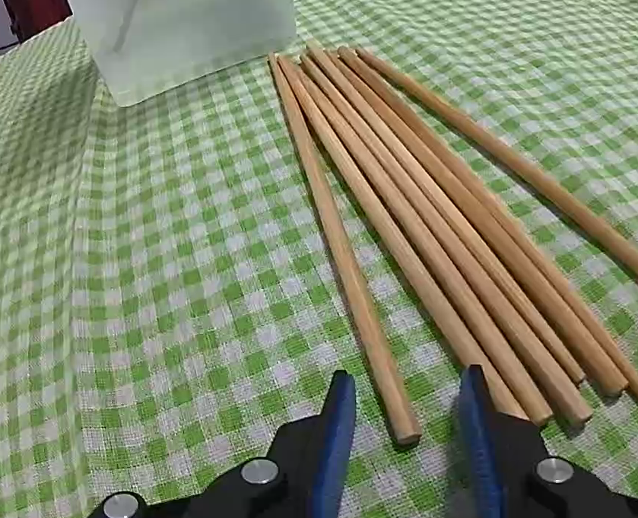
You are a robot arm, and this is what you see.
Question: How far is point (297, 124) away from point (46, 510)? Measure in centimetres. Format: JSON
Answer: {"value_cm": 18.7}

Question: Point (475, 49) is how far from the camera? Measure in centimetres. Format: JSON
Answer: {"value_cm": 24.1}

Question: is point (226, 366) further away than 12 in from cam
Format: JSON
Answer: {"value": false}

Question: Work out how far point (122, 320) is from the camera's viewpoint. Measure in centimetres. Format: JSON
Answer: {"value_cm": 16.1}

